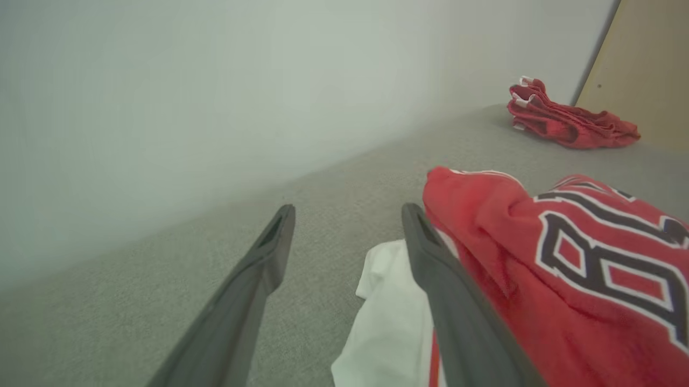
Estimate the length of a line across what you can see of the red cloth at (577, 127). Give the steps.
Actual size ≈ 15.8 cm
Edges: (512, 97), (619, 146)
Size in the image = sqrt((619 - 512)^2 + (146 - 97)^2) = 118 px
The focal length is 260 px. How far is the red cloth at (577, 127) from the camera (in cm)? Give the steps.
Depth = focal length * actual size / size in the image = 260 * 15.8 / 118 = 34.8 cm
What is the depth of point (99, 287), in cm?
20.5
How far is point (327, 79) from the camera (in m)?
0.430
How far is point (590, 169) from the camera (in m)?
0.309
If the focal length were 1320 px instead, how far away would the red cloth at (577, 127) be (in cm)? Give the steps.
Depth = focal length * actual size / size in the image = 1320 * 15.8 / 118 = 176.7 cm
